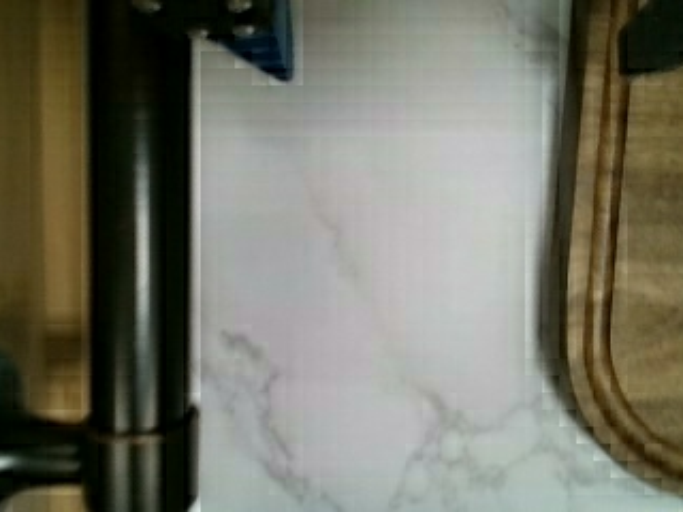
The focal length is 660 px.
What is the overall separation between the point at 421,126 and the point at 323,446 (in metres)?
0.116

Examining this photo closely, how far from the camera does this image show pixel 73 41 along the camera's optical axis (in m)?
0.202

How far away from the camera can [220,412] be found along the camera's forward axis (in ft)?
0.762

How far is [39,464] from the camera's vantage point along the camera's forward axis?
0.458ft

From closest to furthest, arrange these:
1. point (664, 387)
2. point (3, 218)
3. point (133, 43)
point (133, 43) → point (3, 218) → point (664, 387)

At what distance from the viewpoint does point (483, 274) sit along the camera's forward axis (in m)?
0.226

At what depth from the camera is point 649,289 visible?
0.212 meters

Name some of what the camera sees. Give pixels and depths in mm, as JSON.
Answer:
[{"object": "handle", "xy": [139, 267], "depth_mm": 136}]

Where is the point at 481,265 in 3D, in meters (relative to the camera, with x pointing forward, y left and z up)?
(0.225, -0.047, -0.003)

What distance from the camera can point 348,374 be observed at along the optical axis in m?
0.231

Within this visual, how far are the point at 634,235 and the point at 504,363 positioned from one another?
6.0 centimetres

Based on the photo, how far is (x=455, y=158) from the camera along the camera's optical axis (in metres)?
0.221

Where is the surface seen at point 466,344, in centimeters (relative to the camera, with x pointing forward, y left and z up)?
(22.9, -4.3, -3.1)

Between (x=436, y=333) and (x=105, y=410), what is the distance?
0.123m

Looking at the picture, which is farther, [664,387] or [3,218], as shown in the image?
[664,387]

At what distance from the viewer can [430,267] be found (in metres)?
0.226

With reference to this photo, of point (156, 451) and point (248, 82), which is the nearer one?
point (156, 451)

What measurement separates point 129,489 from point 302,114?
0.426 ft
